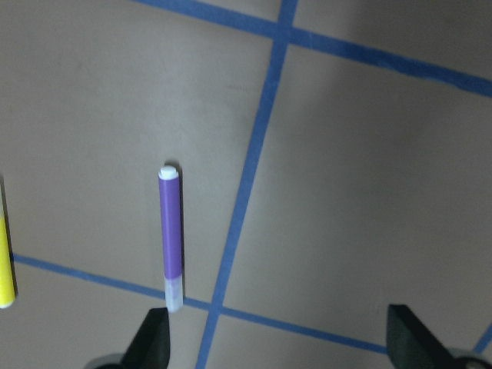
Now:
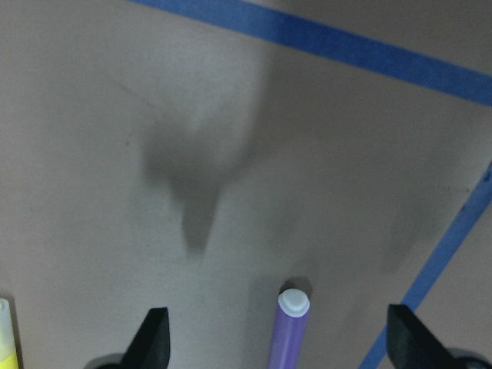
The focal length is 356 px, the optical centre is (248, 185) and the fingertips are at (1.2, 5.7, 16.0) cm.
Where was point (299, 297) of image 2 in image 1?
[170, 169]
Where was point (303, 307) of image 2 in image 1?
[172, 174]
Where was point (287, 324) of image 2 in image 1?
[163, 185]
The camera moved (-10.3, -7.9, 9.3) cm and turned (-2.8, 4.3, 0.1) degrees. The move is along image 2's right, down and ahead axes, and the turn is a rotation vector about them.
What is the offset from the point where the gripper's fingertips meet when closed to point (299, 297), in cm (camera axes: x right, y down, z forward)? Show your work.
Match in image 1: (170, 169)
Lens distortion: small
With the camera's turn undone = (170, 169) rotated by (2.8, -4.3, -0.1) degrees = (141, 151)
Shift in x = 141 - 299 = -158 px
Pixels from centre = 141 - 248 = -107 px
Depth = (focal length · move right - pixels from centre · move ahead) / shift = (356 · (-10.3) - (-107) · 9.3) / (-158) = (-3666.8 - (-995.1)) / (-158) = -2671.7 / (-158) = 16.9 cm
Right of the camera = (x - centre x) · depth / focal length = (299 - 248) · 16.9 / 356 = 2.4 cm
Down from the camera = (y - centre y) · depth / focal length = (297 - 185) · 16.9 / 356 = 5.3 cm
From the fingertips = (right, down, depth) - fingertips = (2.4, 5.3, 16.9) - (1.2, 5.7, 16.0) = (1.2, -0.4, 0.9) cm
Between the fingers? maybe
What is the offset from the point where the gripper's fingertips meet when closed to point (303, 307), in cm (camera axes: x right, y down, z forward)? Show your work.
Match in image 1: (172, 174)
Lens distortion: small
With the camera's turn undone = (172, 174) rotated by (2.8, -4.3, -0.1) degrees = (143, 156)
Shift in x = 143 - 303 = -160 px
Pixels from centre = 143 - 248 = -105 px
Depth = (focal length · move right - pixels from centre · move ahead) / shift = (356 · (-10.3) - (-105) · 9.3) / (-160) = (-3666.8 - (-976.5)) / (-160) = -2690.3 / (-160) = 16.8 cm
Right of the camera = (x - centre x) · depth / focal length = (303 - 248) · 16.8 / 356 = 2.6 cm
Down from the camera = (y - centre y) · depth / focal length = (307 - 185) · 16.8 / 356 = 5.8 cm
From the fingertips = (right, down, depth) - fingertips = (2.6, 5.8, 16.8) - (1.2, 5.7, 16.0) = (1.4, 0.1, 0.8) cm
Between the fingers? maybe
